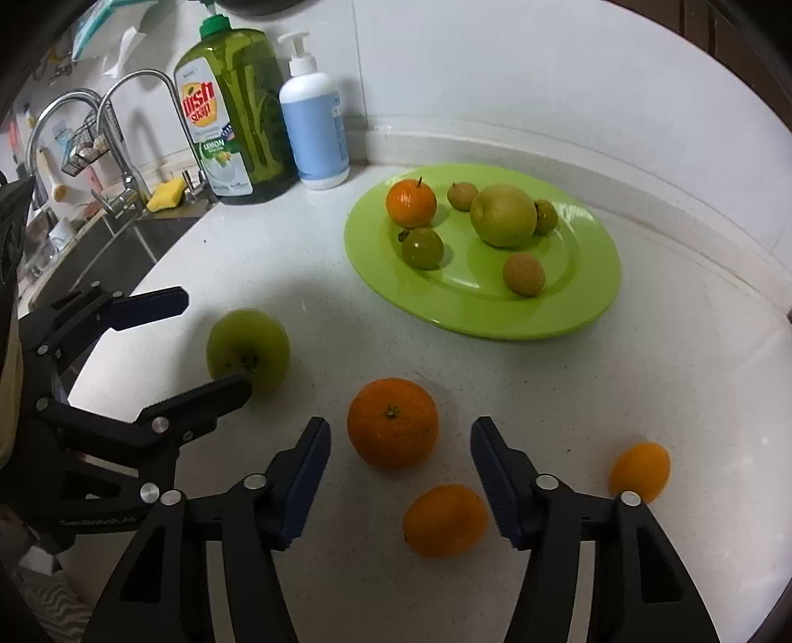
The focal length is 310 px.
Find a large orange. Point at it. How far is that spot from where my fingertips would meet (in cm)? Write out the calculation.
Where the fingertips would meet: pixel (402, 423), depth ≈ 12.9 cm
Large orange: pixel (392, 423), depth ≈ 12.0 cm
Ahead = object depth − fingertip depth = 12.0 − 12.9 = -0.9 cm
Right of the fingertips ≈ -0.4 cm
Down from the fingertips ≈ -0.3 cm
Total distance = √(ahead² + right² + down²) = √((-0.9)² + (-0.4)² + (-0.3)²) = 1.0 cm
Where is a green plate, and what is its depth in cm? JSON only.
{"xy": [584, 297], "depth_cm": 17.4}
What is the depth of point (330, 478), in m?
0.139
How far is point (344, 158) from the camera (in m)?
0.284
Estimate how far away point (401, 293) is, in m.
0.181
